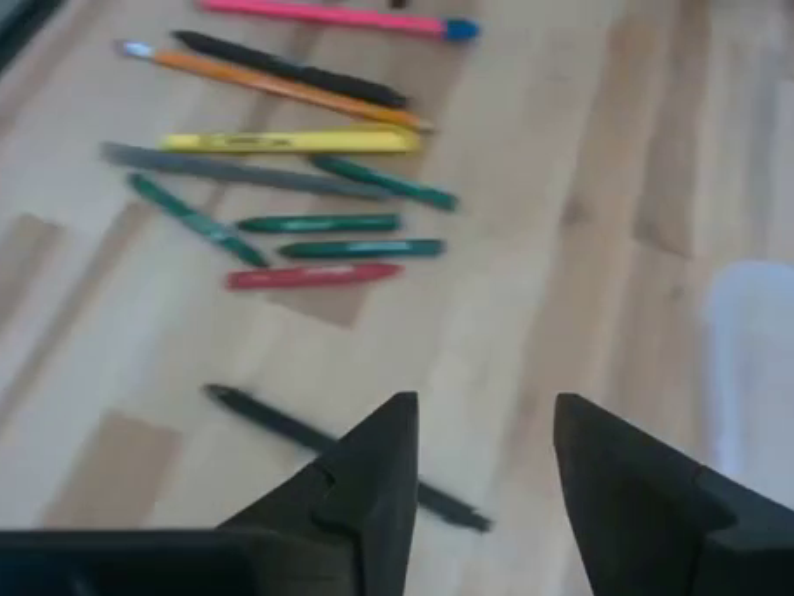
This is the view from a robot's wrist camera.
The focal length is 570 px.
### If motion from the dark pen at pixel (439, 502)'s position to the green pen at pixel (199, 223)'s position continued one more equal step, would it end up to the left or right of the green pen at pixel (199, 223)?
Left.

### Someone facing the camera is told to glance toward the green pen at pixel (199, 223). With 12 o'clock straight ahead, should they glance nearer 3 o'clock or 9 o'clock?
3 o'clock.

